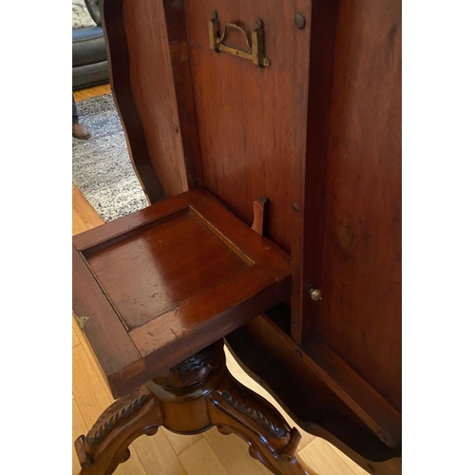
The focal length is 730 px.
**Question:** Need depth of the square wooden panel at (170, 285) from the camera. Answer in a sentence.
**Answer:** The distance from the camera to the square wooden panel at (170, 285) is 1.096 m.

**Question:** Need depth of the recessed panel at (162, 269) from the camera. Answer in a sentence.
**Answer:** The distance from the camera to the recessed panel at (162, 269) is 1.127 m.

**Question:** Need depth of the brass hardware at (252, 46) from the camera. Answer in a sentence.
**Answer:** The distance from the camera to the brass hardware at (252, 46) is 0.995 m.

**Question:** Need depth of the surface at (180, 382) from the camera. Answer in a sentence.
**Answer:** The distance from the camera to the surface at (180, 382) is 1.307 m.

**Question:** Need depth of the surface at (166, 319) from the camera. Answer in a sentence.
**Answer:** The distance from the camera to the surface at (166, 319) is 1.038 m.

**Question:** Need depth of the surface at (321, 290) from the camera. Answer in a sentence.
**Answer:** The distance from the camera to the surface at (321, 290) is 1.068 m.

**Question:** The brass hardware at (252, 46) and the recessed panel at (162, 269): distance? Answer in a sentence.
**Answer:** The Euclidean distance from the brass hardware at (252, 46) to the recessed panel at (162, 269) measures 0.361 m.

